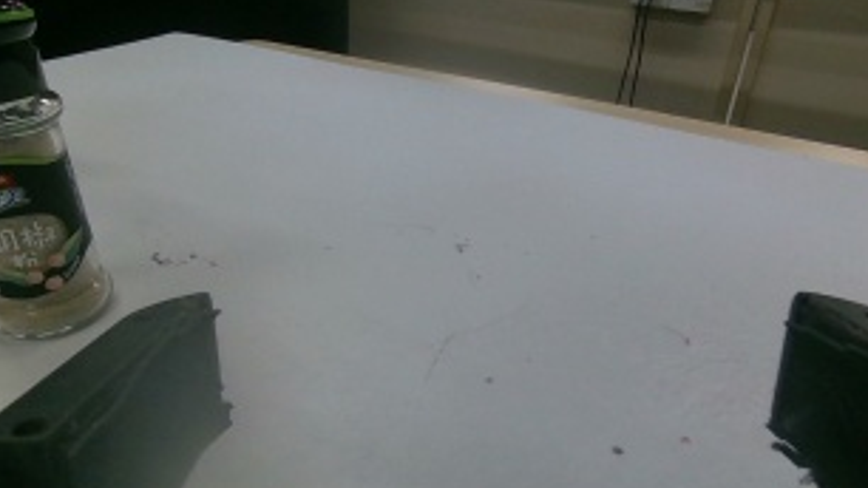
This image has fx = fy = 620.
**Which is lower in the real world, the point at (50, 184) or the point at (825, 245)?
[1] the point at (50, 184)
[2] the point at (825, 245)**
[2] the point at (825, 245)

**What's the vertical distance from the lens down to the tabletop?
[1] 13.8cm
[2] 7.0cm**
[1] 13.8cm

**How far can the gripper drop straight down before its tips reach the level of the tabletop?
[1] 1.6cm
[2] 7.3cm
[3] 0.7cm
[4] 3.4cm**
[2] 7.3cm

